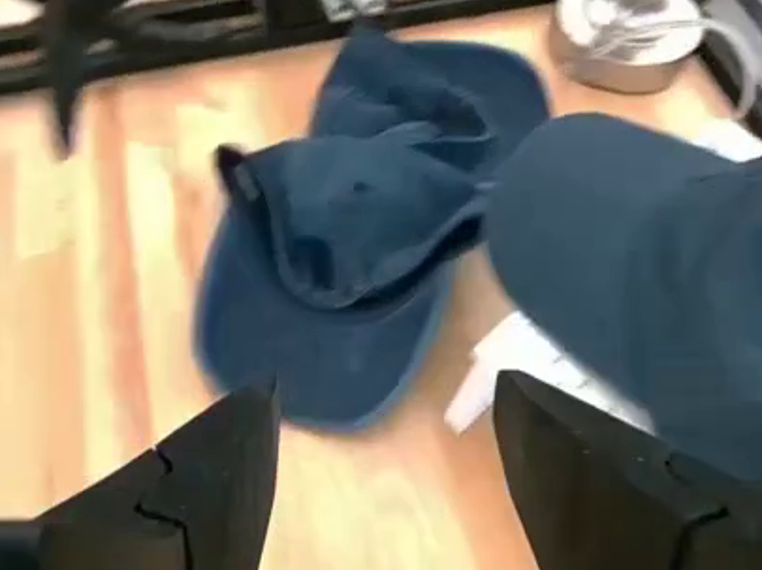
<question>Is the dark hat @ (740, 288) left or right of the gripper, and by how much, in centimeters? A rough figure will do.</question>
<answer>Best guess: 15 cm to the right.</answer>
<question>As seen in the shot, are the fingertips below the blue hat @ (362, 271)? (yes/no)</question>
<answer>Yes.</answer>
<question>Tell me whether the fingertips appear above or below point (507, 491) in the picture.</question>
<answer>The fingertips appear above point (507, 491) in the picture.</answer>
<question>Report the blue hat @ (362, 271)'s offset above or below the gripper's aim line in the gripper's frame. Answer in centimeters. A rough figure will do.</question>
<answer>Move 9 cm down.</answer>
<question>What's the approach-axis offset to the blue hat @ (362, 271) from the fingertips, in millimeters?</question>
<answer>323 mm.</answer>
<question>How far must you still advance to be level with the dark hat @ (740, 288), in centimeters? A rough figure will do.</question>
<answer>12 cm in the pointing direction.</answer>
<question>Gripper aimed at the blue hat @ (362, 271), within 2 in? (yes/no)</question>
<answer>no</answer>
